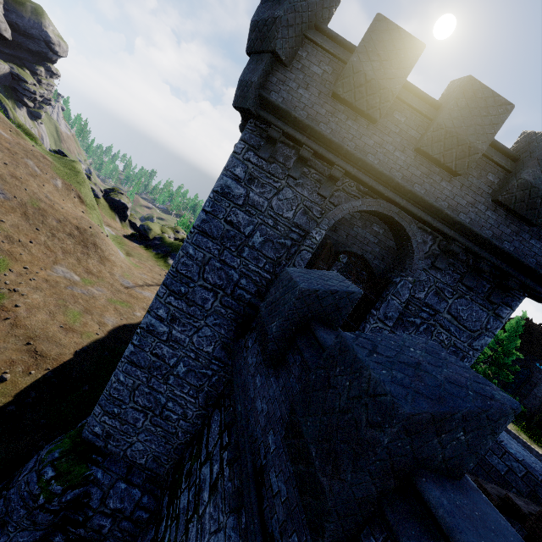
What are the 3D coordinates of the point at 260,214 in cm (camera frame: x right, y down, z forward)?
(-31, -166, 798)

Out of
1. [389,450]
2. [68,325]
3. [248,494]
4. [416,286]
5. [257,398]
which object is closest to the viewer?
[389,450]

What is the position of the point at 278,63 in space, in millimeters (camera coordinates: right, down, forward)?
(182, -5244, 6863)

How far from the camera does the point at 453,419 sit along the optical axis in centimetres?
245

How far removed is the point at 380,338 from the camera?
139 inches

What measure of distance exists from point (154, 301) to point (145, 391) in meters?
3.16

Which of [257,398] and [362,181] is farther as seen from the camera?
[362,181]

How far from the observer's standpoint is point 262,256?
8188 millimetres

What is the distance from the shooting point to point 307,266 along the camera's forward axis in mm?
9375

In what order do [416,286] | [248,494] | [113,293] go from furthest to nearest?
[113,293], [416,286], [248,494]

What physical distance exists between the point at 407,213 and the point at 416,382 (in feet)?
20.5

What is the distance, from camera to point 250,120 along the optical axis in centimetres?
772

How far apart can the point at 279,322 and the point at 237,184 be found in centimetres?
451

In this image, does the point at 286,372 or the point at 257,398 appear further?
the point at 257,398

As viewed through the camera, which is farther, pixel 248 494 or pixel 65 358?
pixel 65 358

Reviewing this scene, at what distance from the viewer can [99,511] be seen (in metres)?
8.75

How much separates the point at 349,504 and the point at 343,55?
867 centimetres

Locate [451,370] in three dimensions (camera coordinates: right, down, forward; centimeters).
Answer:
(202, 111, 303)

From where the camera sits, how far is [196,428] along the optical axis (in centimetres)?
926

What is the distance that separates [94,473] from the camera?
8.94m

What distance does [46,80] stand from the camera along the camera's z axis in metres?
74.6

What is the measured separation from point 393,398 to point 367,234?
7394 millimetres

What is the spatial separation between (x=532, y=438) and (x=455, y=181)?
92.1 ft
